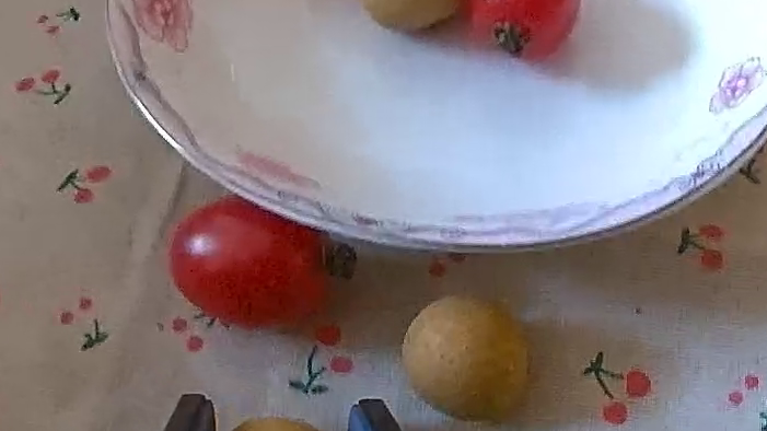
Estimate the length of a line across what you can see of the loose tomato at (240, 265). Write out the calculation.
True span ≈ 3.7 cm
Opposite edges: (172, 236), (327, 302)
Span in the image = √((327 - 172)² + (302 - 236)²) = 168 px
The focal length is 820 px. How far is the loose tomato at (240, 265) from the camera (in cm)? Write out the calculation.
Depth = focal length × true span / span in the image = 820 × 3.7 / 168 = 18.1 cm
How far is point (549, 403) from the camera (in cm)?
16.7
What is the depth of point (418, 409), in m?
0.172
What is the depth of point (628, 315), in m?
0.173
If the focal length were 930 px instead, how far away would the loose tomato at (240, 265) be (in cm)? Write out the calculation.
Depth = focal length × true span / span in the image = 930 × 3.7 / 168 = 20.5 cm
